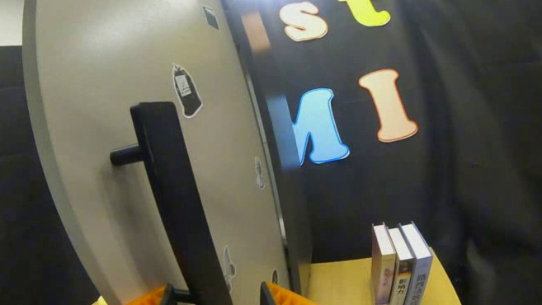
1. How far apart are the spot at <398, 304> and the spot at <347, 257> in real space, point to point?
Roughly 58.7 centimetres.
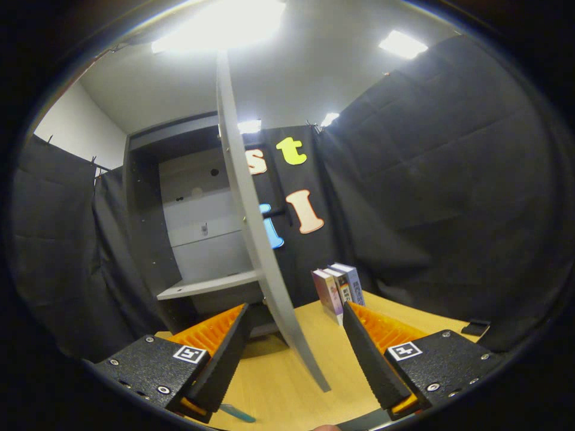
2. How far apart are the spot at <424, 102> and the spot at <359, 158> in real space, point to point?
Roughly 54.8 centimetres.
